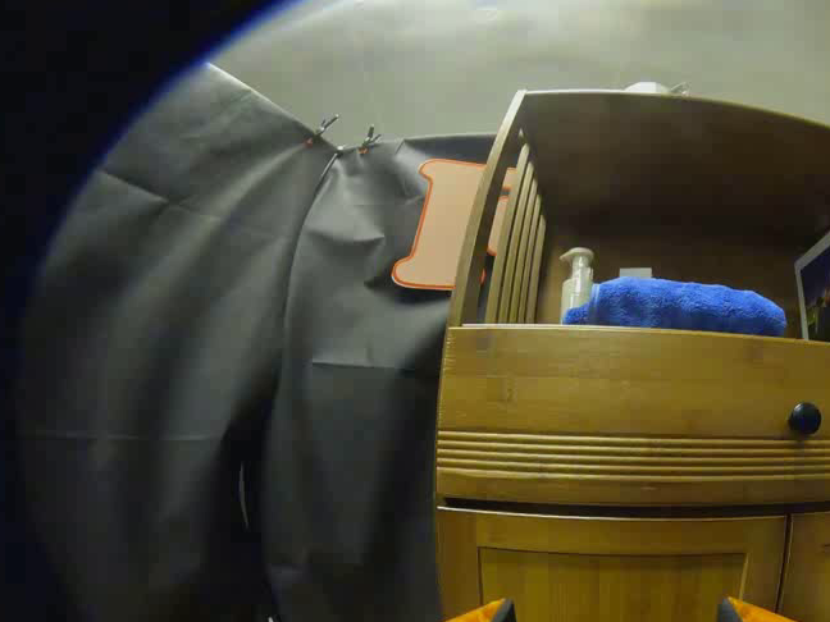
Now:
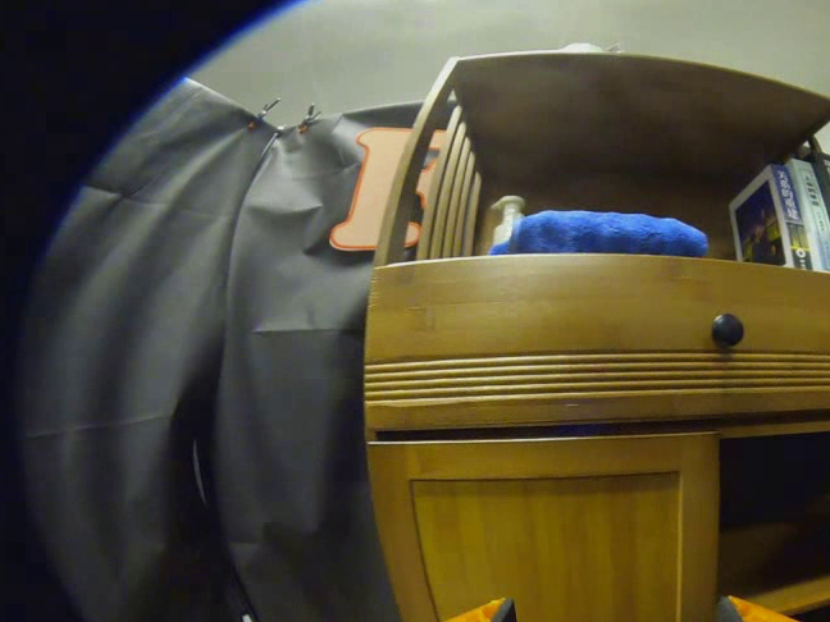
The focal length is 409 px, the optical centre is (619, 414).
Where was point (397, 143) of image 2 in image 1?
[466, 182]
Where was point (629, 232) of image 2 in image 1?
[710, 307]
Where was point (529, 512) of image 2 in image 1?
[595, 585]
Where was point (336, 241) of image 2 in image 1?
[398, 276]
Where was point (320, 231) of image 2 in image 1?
[382, 263]
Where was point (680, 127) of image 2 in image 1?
[749, 180]
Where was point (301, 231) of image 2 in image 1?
[363, 261]
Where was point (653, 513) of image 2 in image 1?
[715, 590]
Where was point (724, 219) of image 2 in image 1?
[789, 278]
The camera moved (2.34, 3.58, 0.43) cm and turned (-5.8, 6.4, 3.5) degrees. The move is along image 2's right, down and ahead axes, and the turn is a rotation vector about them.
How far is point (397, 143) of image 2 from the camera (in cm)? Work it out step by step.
Same point in image 1: (466, 182)
Lens distortion: too large to triangulate
Estimated depth ≈ 54.4 cm
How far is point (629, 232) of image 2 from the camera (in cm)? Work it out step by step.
Same point in image 1: (710, 307)
Lens distortion: too large to triangulate
Estimated depth ≈ 31.6 cm
